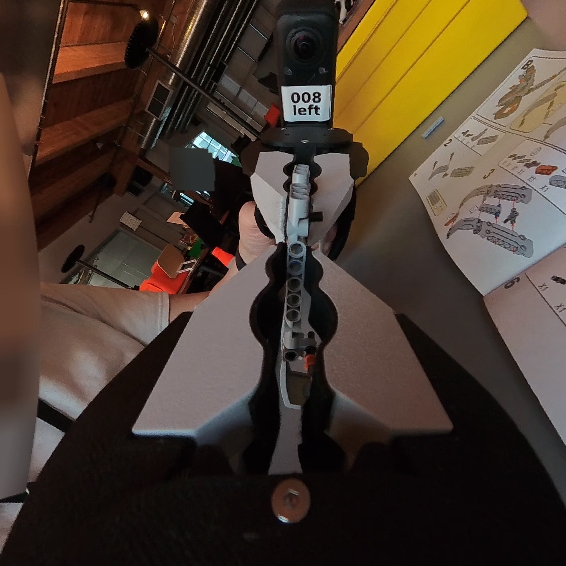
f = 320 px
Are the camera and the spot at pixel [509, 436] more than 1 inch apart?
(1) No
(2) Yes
(2)

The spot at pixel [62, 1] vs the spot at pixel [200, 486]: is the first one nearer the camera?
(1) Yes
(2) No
(2)

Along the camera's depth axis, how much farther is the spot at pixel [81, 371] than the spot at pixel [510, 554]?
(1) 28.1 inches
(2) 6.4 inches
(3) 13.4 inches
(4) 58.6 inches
(3)

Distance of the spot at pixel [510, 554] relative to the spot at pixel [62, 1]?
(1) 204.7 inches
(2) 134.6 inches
(2)

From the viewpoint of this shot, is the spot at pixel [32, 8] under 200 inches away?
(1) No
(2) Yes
(2)

